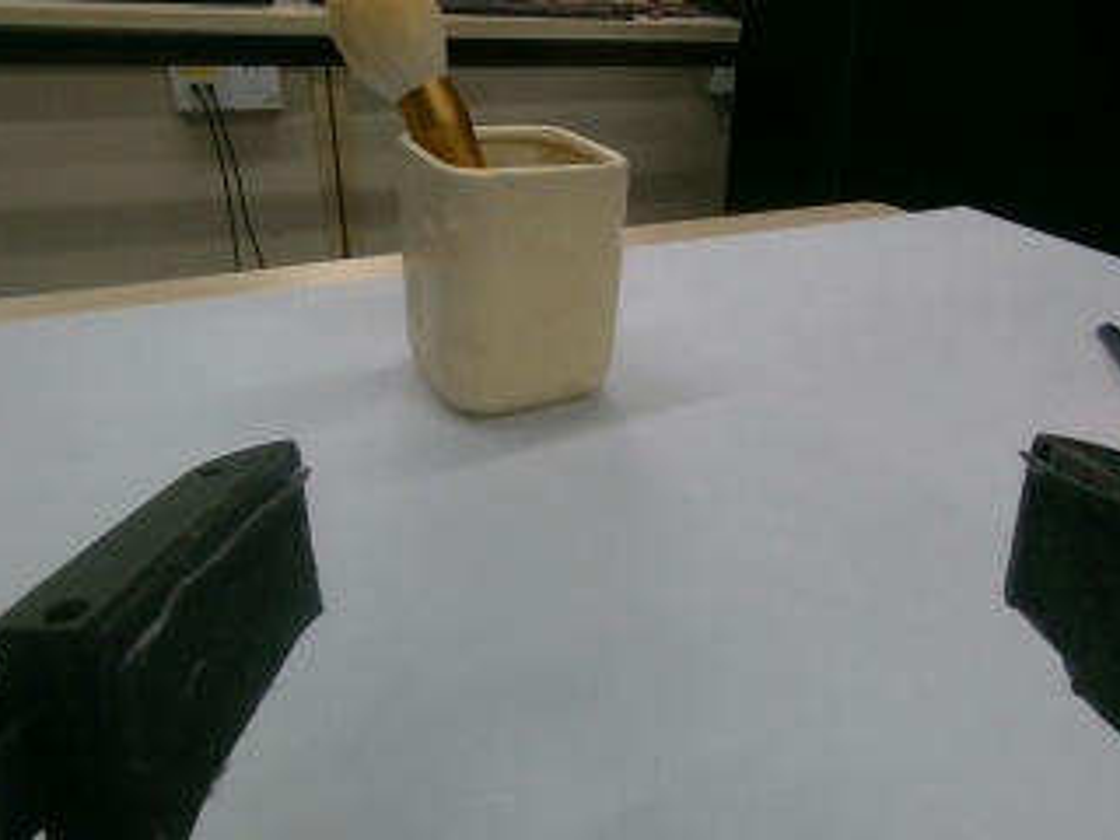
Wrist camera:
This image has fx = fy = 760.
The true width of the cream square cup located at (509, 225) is 9 cm.
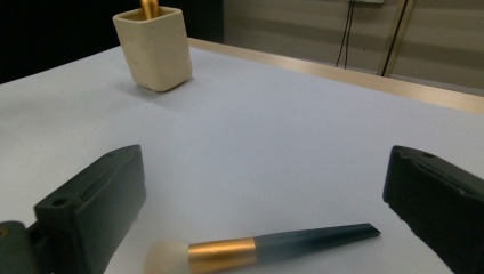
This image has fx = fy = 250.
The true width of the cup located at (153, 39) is 10 cm.
